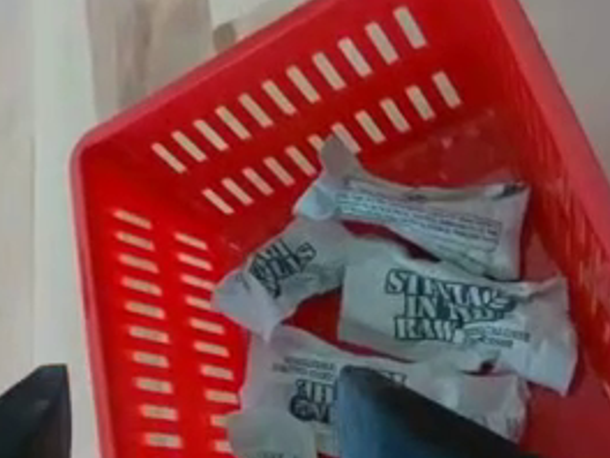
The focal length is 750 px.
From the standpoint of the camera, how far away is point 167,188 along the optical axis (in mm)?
213

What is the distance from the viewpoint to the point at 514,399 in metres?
0.177

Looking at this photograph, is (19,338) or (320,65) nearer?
(320,65)

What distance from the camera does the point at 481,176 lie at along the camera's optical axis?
20.5 cm

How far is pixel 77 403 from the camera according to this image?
0.241 m

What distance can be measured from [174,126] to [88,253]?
0.132 feet

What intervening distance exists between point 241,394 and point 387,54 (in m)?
0.094

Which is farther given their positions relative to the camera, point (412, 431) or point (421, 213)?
point (421, 213)

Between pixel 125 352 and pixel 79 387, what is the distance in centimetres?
7.3

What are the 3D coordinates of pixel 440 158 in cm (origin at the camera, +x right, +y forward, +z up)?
(3.4, 21.2, 1.8)

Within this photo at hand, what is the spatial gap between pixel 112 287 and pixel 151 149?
4.0cm

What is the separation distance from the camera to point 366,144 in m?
0.212

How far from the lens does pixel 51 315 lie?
0.847 feet

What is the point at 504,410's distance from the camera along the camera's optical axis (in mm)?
176

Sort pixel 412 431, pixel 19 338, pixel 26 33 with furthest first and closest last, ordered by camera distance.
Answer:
1. pixel 26 33
2. pixel 19 338
3. pixel 412 431

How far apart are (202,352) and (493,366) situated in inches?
2.88

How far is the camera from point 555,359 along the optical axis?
17.8cm

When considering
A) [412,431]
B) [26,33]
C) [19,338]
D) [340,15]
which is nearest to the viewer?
[412,431]

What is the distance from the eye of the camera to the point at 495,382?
179 mm

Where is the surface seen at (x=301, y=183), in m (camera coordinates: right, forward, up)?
(-0.002, 0.221, 0.013)

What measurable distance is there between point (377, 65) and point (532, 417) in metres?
0.089

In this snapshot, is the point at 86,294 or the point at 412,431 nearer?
the point at 412,431

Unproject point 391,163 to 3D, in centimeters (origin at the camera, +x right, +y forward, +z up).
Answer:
(2.2, 21.6, 1.8)
